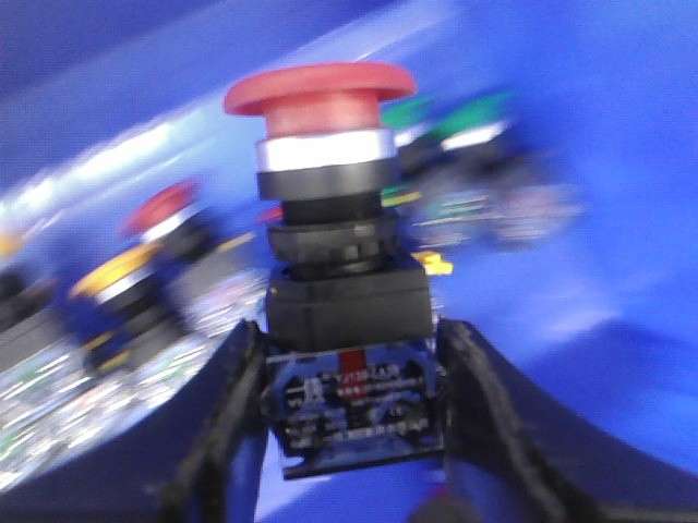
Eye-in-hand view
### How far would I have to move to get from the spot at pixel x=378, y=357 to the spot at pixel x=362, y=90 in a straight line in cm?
5.0 cm.

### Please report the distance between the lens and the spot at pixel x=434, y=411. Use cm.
10.4 cm.

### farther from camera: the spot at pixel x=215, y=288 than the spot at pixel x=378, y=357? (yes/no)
Yes.

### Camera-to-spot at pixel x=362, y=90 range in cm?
9.8 cm.

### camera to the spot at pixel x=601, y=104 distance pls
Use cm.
21.9 cm.

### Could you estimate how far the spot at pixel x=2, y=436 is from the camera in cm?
23.9 cm.

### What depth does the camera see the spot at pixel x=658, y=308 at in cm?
25.0 cm.

